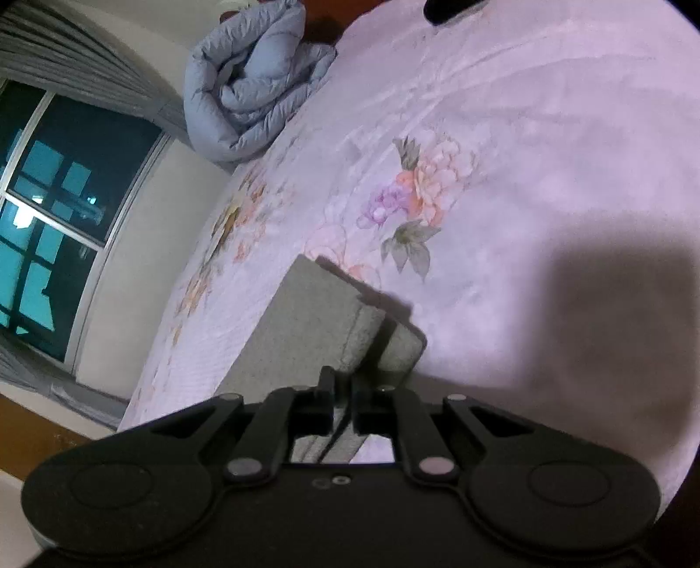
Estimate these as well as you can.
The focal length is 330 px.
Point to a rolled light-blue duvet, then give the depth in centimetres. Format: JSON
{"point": [254, 88], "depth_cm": 70.2}

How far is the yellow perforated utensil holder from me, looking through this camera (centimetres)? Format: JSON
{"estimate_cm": null}

